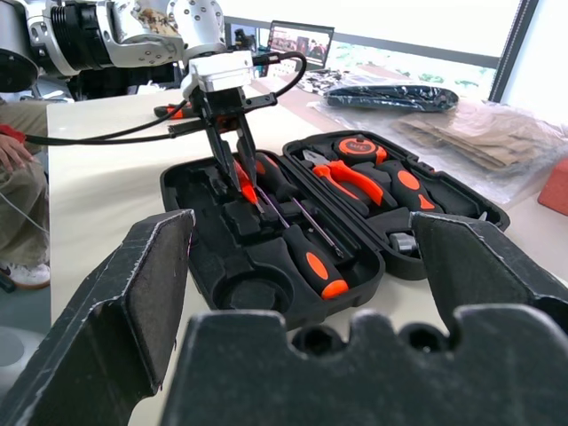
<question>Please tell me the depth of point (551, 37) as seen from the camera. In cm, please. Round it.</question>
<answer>I'd say 73 cm.</answer>
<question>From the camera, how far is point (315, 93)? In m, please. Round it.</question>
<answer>About 0.73 m.</answer>
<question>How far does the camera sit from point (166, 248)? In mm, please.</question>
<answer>Somewhere near 77 mm.</answer>
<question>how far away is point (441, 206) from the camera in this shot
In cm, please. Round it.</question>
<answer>Approximately 34 cm.</answer>
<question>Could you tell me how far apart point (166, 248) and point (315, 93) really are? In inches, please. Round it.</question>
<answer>28 in</answer>
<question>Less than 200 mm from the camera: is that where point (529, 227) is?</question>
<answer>No</answer>
